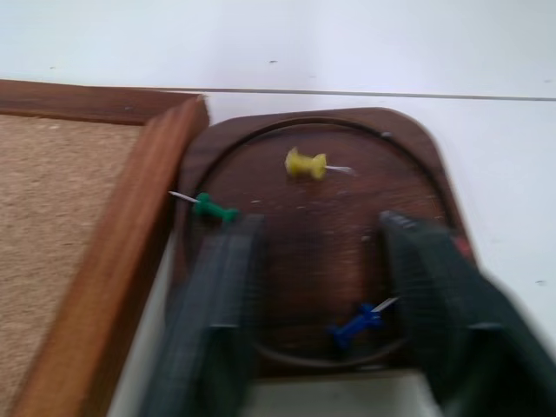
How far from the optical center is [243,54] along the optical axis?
0.172 meters

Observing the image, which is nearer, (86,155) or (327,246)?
(327,246)

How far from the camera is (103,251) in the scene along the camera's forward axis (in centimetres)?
10.5

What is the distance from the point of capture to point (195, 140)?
13.1 centimetres

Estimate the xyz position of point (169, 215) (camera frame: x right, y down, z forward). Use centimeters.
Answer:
(-3.6, 0.2, 12.0)

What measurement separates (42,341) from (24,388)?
0.038ft

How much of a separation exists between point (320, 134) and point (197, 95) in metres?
0.054

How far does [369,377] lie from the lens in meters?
0.090

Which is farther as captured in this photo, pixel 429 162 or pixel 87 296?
pixel 429 162

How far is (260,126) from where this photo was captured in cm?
13.2

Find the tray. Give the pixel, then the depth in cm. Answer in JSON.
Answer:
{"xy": [408, 166], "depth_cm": 12.3}

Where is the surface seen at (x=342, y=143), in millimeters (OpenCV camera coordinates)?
(26, -24, 129)

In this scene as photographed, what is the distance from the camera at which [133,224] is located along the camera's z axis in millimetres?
110

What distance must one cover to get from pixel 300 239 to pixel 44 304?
0.079m

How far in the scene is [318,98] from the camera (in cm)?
15.4

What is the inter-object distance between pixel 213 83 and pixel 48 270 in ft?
0.340

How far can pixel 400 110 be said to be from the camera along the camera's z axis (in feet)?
0.485
